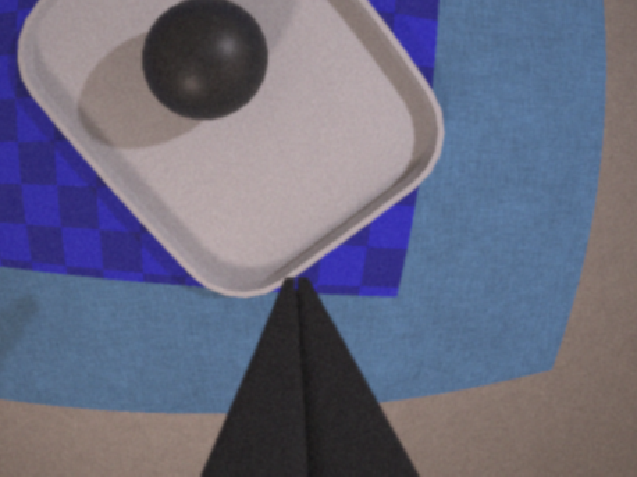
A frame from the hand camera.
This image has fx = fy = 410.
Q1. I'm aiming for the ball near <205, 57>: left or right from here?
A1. left

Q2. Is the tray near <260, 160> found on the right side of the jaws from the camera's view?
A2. no

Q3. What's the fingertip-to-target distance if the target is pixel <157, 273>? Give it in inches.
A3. approximately 7.5 in

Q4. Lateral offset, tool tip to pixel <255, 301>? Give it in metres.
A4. left by 0.015 m

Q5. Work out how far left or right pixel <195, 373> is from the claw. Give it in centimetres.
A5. left by 6.5 cm

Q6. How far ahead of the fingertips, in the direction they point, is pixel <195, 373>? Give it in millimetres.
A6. approximately 105 mm

